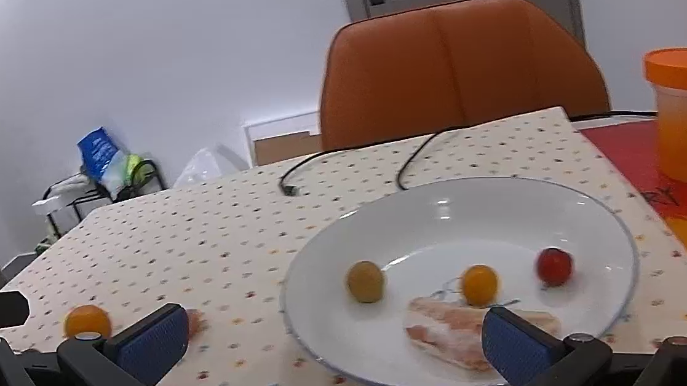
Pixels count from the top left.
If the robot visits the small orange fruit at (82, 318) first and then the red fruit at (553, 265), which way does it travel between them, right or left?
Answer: Right.
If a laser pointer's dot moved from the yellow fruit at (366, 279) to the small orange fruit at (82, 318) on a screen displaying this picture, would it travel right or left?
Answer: Left.
